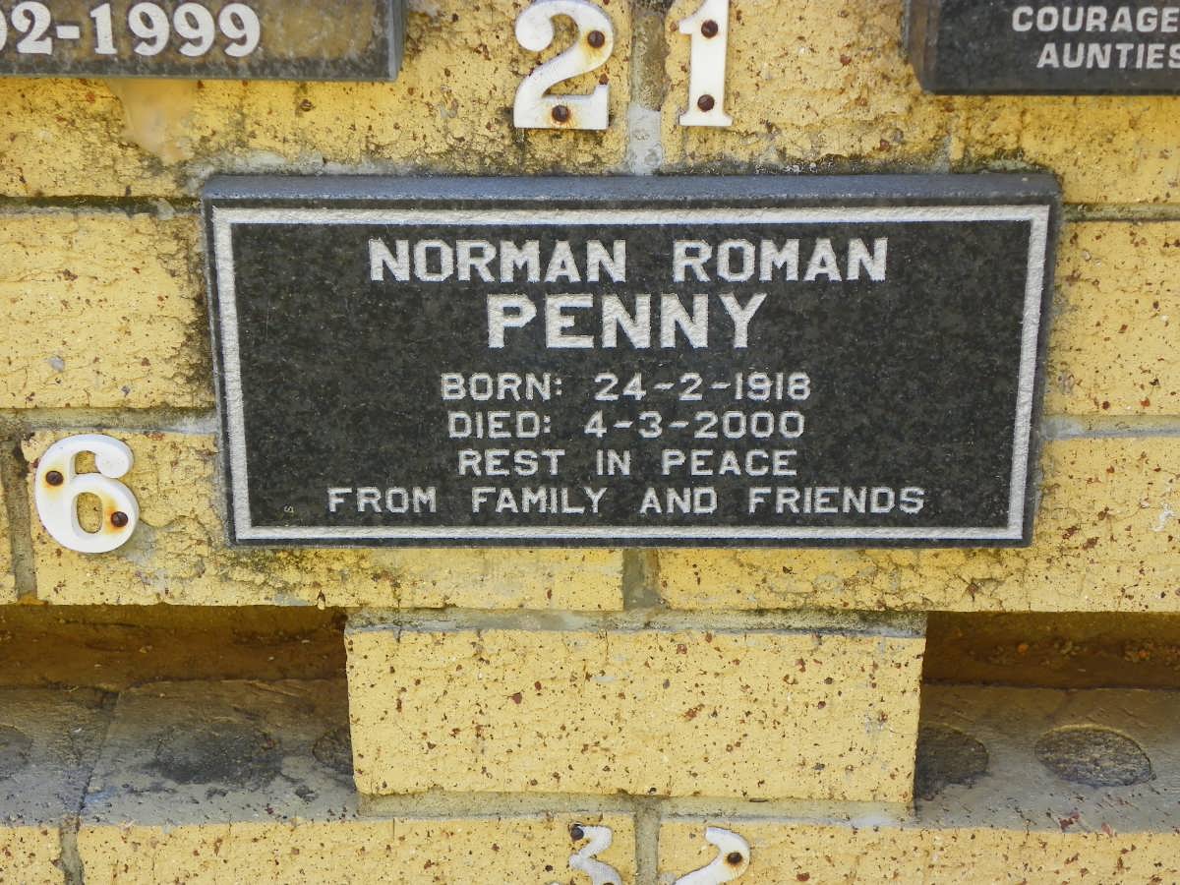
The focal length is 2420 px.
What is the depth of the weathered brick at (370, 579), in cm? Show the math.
Opposite edges: (32, 539), (623, 553)
Physical size ≈ 24.2 cm
Size in the image = √((623 − 32)² + (553 − 539)²) = 591 px
Depth = focal length × physical size ÷ size in the image = 2420 × 24.2 ÷ 591 = 99.1 cm
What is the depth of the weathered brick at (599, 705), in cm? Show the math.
Opposite edges: (347, 709), (918, 717)
Physical size ≈ 24.1 cm
Size in the image = √((918 − 347)² + (717 − 709)²) = 571 px
Depth = focal length × physical size ÷ size in the image = 2420 × 24.1 ÷ 571 = 102.1 cm
